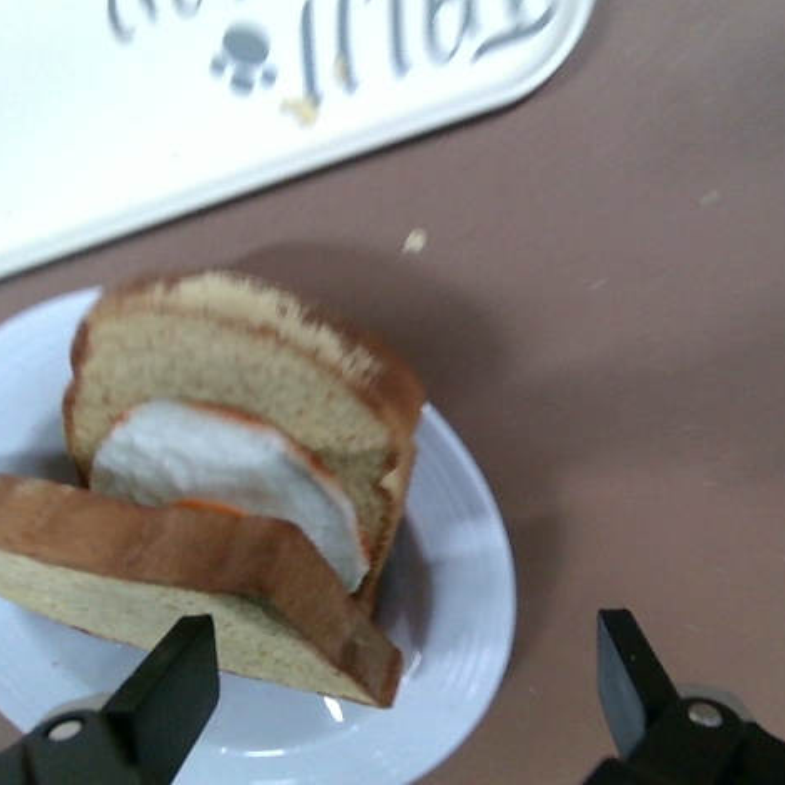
the white fried egg lateral position vs fingertips = Left by 5.2 cm
wrist image vertical delta from the gripper's centerline to the white fried egg = Up by 3.8 cm
the white fried egg ahead of fingertips along the tool axis = 1.9 cm
